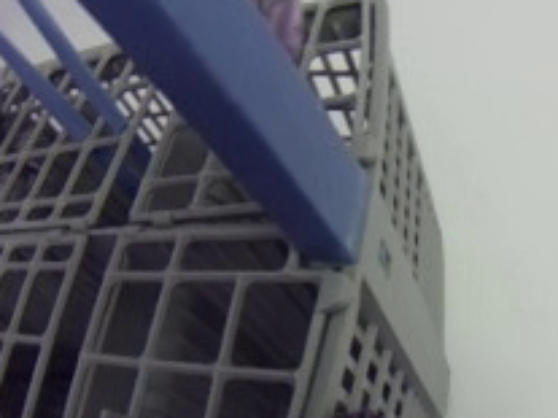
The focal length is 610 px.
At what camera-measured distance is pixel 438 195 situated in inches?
10.17

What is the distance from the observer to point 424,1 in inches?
13.45

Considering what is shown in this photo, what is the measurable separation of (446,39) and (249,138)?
0.250 m

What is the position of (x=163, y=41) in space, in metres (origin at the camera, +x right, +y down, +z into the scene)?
(-0.017, -0.023, 0.083)

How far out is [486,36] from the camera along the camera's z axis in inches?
11.99

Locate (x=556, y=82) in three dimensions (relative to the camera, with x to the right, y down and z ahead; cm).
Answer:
(13.1, -6.4, 27.0)

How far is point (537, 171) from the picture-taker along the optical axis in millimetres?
245

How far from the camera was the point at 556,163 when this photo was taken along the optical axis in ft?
0.799

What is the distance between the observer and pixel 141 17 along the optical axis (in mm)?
79

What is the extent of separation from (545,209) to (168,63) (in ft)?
0.637

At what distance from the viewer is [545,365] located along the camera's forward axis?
198 millimetres

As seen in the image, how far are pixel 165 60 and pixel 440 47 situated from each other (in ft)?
0.841

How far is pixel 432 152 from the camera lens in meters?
0.272

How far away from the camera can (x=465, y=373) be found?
0.209 metres

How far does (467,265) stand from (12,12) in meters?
0.597

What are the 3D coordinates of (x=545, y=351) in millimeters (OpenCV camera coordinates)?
(95, 51, 201)
